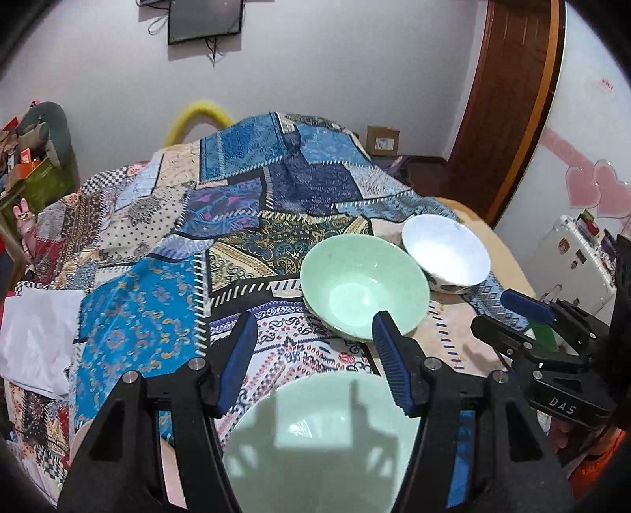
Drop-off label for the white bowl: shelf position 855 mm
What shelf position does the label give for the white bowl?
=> The label gives a shelf position of 855 mm.
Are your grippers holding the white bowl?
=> No, they aren't.
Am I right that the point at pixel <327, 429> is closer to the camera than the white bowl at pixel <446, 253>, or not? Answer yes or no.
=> Yes.
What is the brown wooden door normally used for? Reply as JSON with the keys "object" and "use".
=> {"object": "wooden door", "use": "closing off or opening the way between rooms"}
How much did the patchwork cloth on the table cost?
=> Can't tell from the photo.
